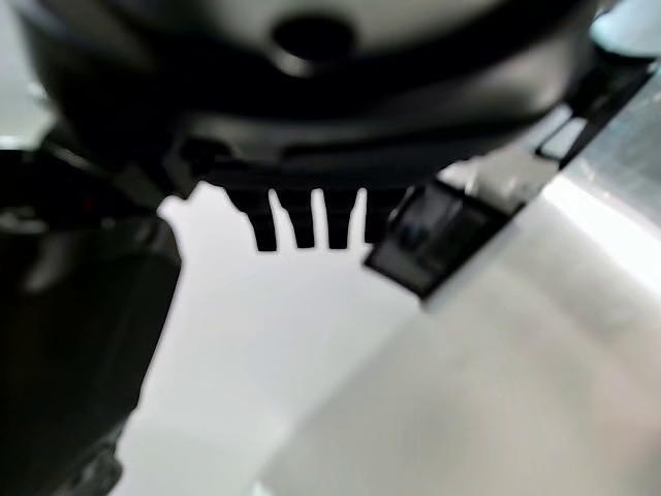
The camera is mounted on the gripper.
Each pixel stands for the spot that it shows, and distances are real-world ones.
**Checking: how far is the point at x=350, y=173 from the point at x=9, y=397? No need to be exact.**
Roughly 8 centimetres

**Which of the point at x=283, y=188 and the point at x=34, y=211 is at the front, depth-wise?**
The point at x=34, y=211

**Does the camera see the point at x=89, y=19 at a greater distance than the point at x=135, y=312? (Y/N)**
N

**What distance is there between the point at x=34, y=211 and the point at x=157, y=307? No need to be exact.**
Roughly 3 centimetres

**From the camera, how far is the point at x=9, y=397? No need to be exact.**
Roughly 6 centimetres

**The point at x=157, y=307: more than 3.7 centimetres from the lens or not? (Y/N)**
Y

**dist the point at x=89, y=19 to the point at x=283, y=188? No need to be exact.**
Roughly 4 centimetres

